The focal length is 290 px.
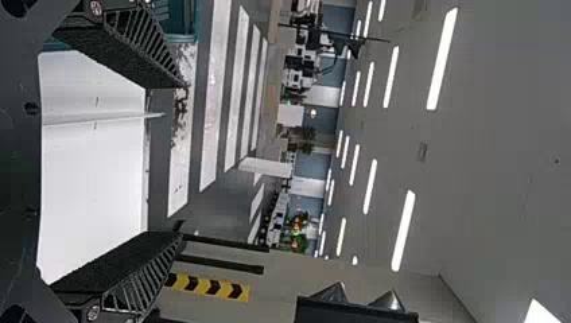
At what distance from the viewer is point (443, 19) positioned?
391.9cm

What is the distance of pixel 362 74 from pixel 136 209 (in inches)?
381.36

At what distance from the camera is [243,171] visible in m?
5.474

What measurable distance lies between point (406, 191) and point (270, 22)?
4.194 m

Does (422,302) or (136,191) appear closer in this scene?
(136,191)

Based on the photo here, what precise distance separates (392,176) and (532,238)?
123.97 inches

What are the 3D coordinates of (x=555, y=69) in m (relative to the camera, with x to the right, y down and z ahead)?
(1.835, -0.620, 1.971)

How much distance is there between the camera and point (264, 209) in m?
10.010

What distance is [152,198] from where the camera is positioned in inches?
87.31

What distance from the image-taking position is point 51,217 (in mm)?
409

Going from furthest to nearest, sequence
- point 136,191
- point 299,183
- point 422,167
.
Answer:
point 299,183 > point 422,167 > point 136,191

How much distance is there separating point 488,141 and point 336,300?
1987mm

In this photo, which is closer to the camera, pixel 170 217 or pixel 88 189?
pixel 88 189

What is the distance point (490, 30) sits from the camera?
2778 mm

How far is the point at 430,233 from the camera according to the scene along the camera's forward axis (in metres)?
3.403

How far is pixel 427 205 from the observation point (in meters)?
3.591

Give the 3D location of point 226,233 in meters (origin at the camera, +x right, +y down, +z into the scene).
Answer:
(-0.982, 1.228, 4.881)

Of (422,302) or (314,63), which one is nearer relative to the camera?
(422,302)

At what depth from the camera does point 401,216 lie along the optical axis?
14.371 ft

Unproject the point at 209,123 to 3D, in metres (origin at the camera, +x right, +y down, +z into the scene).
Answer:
(-0.839, -0.409, 3.217)

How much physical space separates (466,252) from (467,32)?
7.724 feet

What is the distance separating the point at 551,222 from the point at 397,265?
2.645 m

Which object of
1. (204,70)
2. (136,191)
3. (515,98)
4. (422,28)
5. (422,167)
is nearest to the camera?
(136,191)
